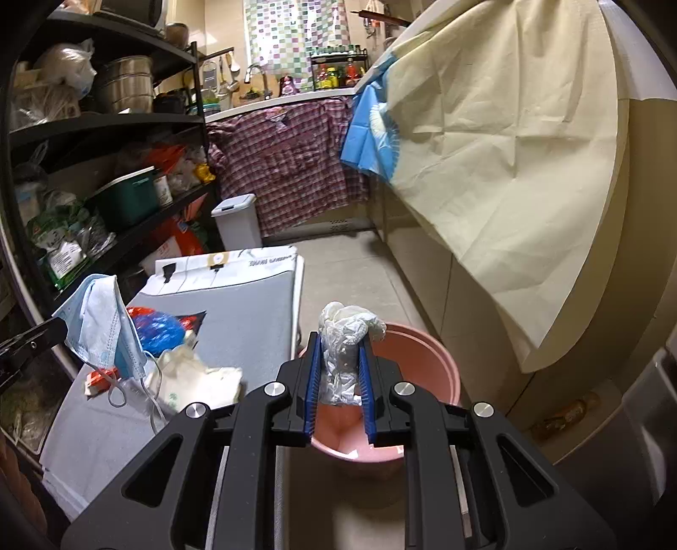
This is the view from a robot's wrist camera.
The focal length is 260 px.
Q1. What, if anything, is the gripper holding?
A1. The gripper is holding a crumpled, whitish piece of plastic.

Q2. Which one is farther, camera-wise: the spot at x=528, y=364 or the spot at x=347, y=330?
A2. the spot at x=528, y=364

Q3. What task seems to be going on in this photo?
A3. Putting trash in a bin

Q4. depth from camera for the spot at x=218, y=99
A4. ~138.7 centimeters

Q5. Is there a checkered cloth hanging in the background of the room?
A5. Yes, a checkered cloth hangs below the counter at the back.

